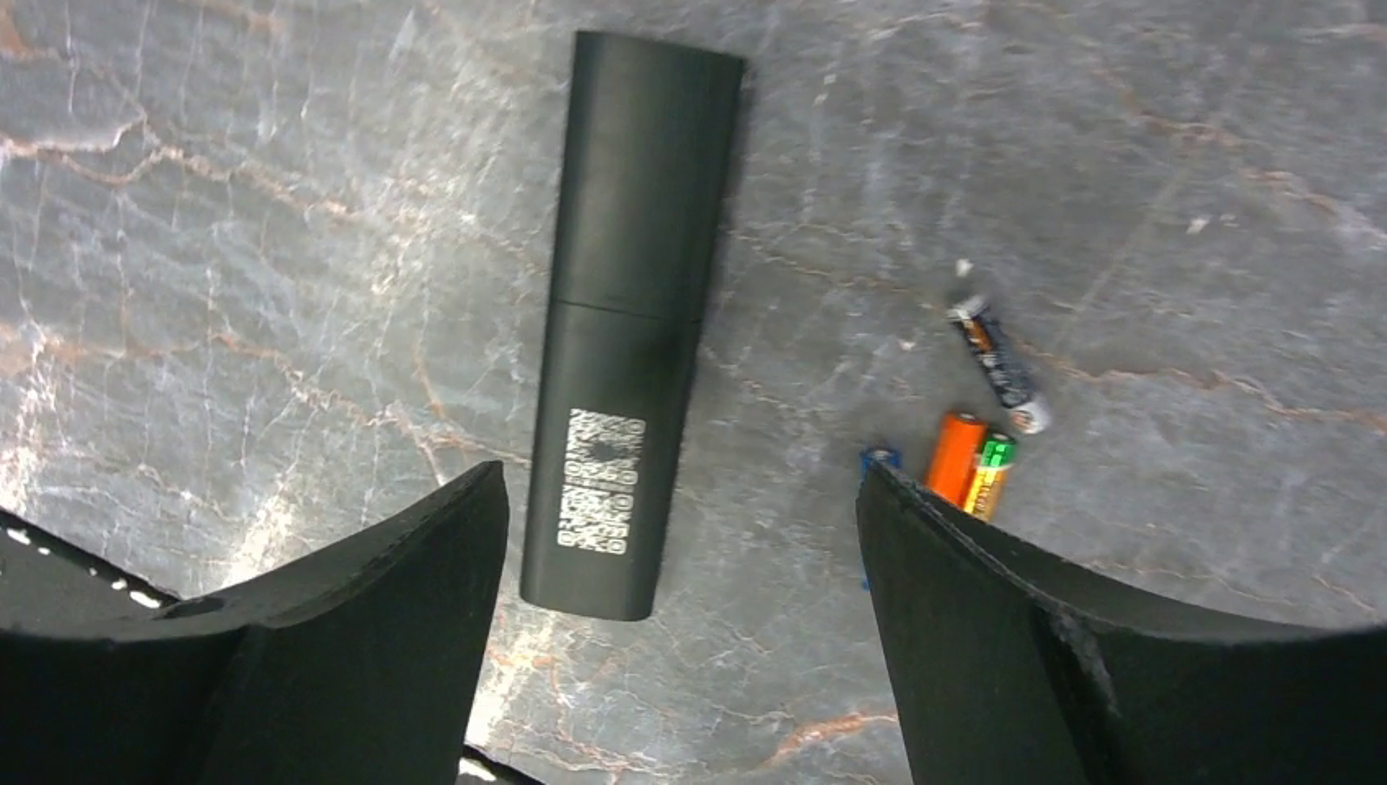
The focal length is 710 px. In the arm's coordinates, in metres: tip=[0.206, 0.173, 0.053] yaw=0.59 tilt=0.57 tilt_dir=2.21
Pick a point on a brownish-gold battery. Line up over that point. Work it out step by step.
Brownish-gold battery: at (998, 445)
Spot straight below the gripper: (689, 413)
Error right in the image ≈ 0.082 m
Error up in the image ≈ -0.009 m
Image right, in the arm's axes = (cos(yaw), sin(yaw)) = (cos(0.59), sin(0.59)) = (0.831, 0.556)
Image up, in the arm's axes = (-sin(yaw), cos(yaw)) = (-0.556, 0.831)
Move = error right · image right + error up · image up = 0.082 · (0.831, 0.556) + (-0.009) · (-0.556, 0.831) = (0.073, 0.038) m
New position = tip + move = (0.206, 0.173) + (0.073, 0.038) = (0.279, 0.211) m
Distance to move = √(0.073² + 0.038²) = 0.082 m
Already lined up (within 0.02 m)? 0.082 ≥ 0.02, so no
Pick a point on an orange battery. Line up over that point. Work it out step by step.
Orange battery: at (960, 426)
Spot straight below the gripper: (689, 413)
Error right in the image ≈ 0.071 m
Error up in the image ≈ -0.003 m
Image right, in the arm's axes = (cos(yaw), sin(yaw)) = (cos(0.59), sin(0.59)) = (0.831, 0.556)
Image up, in the arm's axes = (-sin(yaw), cos(yaw)) = (-0.556, 0.831)
Move = error right · image right + error up · image up = 0.071 · (0.831, 0.556) + (-0.003) · (-0.556, 0.831) = (0.061, 0.037) m
New position = tip + move = (0.206, 0.173) + (0.061, 0.037) = (0.267, 0.210) m
Distance to move = √(0.061² + 0.037²) = 0.071 m
Already lined up (within 0.02 m)? 0.071 ≥ 0.02, so no
